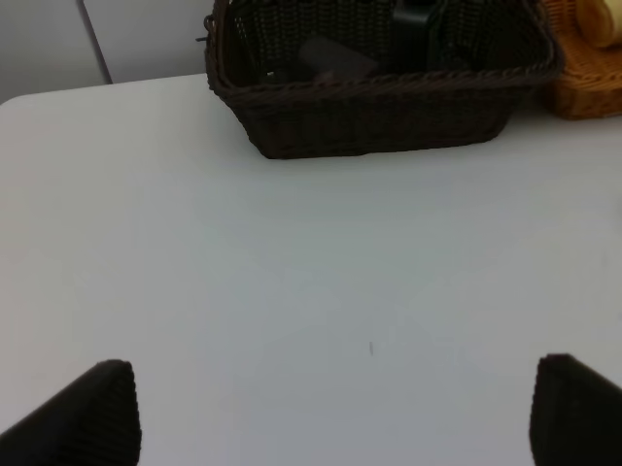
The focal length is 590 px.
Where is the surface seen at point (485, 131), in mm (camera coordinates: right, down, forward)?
(160, -100, 560)

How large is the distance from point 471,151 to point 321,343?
10.19 inches

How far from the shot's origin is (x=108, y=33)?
70.6cm

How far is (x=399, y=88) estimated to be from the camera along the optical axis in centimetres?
48.0

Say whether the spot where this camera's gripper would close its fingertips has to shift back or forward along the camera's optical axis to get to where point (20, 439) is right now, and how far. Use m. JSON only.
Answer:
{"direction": "back", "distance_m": 0.035}

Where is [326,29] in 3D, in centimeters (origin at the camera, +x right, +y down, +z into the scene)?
(1.1, -23.5, 67.2)

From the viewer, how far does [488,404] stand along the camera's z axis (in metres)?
0.405

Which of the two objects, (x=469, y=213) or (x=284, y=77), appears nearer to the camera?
(x=469, y=213)

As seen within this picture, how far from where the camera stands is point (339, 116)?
516mm

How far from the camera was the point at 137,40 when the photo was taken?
0.714 m

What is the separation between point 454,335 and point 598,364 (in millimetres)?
100

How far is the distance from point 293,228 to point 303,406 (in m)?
0.165

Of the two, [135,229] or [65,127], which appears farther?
[65,127]

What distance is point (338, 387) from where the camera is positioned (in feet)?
1.362

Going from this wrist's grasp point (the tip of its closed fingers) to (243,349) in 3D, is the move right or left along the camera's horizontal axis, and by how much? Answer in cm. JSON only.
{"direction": "left", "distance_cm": 5.7}

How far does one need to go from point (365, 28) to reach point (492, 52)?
146 millimetres

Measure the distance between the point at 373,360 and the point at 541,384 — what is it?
0.329 meters

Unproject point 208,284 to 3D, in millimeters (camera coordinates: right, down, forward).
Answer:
(-87, 39, 476)

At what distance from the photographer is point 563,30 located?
691 mm

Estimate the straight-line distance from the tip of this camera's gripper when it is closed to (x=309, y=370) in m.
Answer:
0.308

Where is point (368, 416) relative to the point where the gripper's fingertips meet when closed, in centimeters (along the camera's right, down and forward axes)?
(3.2, 9.2, 27.7)

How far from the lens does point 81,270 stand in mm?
490

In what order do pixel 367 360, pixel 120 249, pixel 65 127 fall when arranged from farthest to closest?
pixel 65 127, pixel 120 249, pixel 367 360

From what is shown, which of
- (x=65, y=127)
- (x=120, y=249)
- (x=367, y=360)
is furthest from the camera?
(x=65, y=127)

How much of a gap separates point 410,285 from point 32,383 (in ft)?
0.947

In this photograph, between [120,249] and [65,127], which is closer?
[120,249]

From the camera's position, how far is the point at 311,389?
0.415 m
